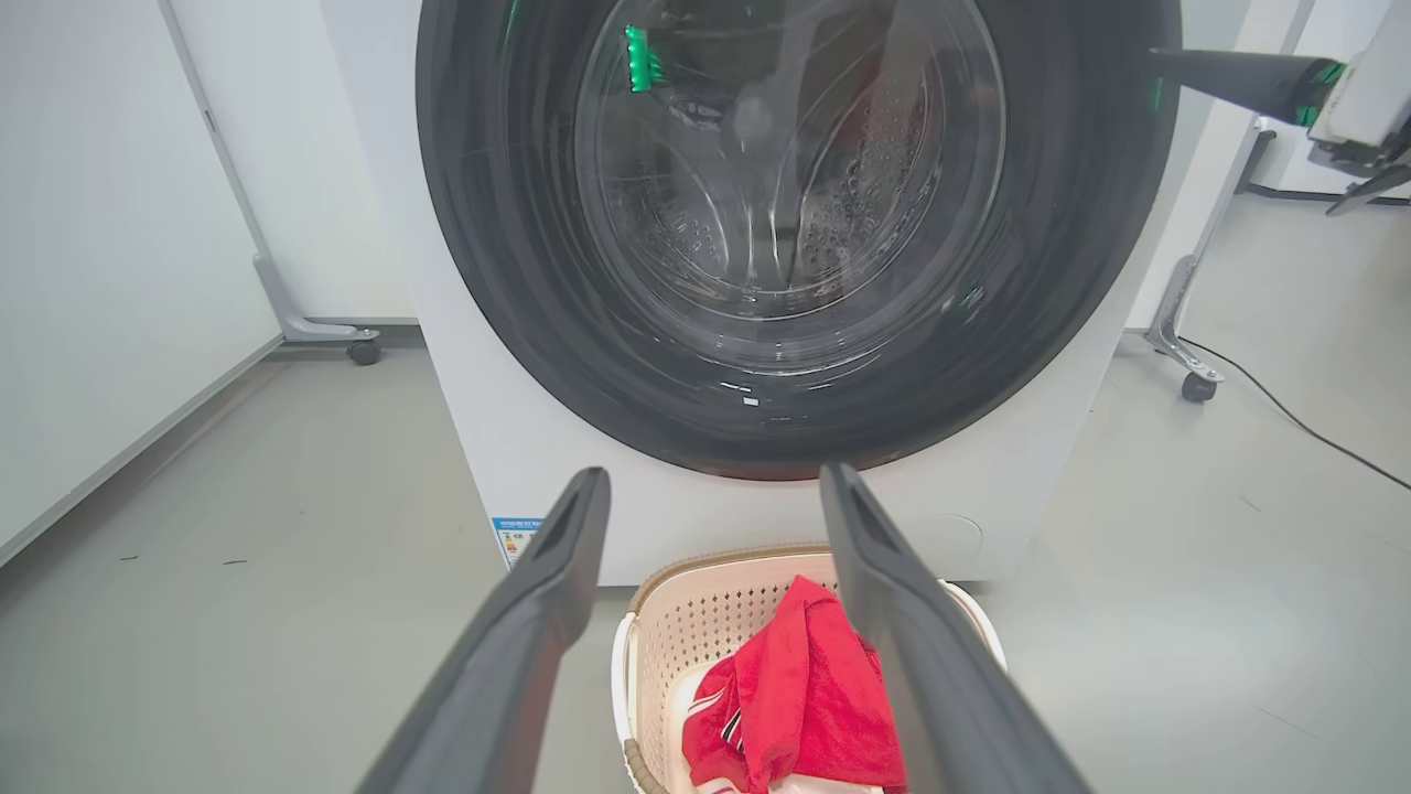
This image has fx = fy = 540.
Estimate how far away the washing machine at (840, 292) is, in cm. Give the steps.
Actual span ≈ 55.6 cm
Opposite edges: (412, 292), (1134, 292)
Span in pixels = 1134 - 412 = 722 px
Depth = focal length * actual span / span in pixels = 540 * 55.6 / 722 = 41.6 cm
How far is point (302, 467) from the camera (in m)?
0.81
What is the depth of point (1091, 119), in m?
0.32
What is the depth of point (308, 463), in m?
0.82
